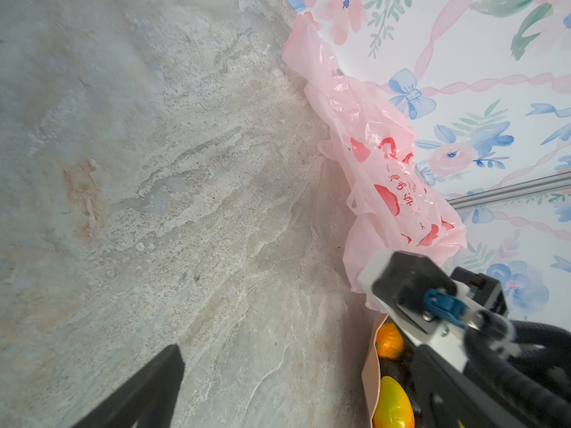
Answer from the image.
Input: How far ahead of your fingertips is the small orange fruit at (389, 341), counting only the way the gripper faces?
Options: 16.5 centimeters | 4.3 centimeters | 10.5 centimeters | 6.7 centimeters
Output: 16.5 centimeters
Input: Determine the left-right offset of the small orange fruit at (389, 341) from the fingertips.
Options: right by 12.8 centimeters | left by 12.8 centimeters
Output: right by 12.8 centimeters
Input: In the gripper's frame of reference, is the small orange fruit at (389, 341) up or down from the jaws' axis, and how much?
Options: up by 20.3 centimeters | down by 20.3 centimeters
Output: down by 20.3 centimeters
